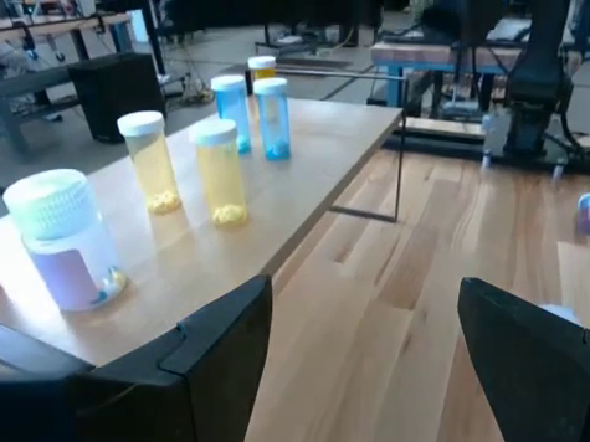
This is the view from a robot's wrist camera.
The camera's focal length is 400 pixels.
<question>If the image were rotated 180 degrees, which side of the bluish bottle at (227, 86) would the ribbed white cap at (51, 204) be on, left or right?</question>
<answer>Right</answer>
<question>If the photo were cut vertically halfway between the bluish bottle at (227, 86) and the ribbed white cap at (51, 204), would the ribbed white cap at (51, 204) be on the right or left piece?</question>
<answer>Left</answer>
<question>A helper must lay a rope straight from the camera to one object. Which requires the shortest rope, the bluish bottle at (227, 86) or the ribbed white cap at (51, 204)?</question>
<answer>The ribbed white cap</answer>
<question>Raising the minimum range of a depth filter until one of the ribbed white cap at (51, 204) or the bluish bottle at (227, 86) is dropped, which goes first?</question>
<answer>The ribbed white cap</answer>
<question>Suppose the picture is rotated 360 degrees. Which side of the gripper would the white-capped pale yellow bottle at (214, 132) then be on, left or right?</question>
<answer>Left</answer>
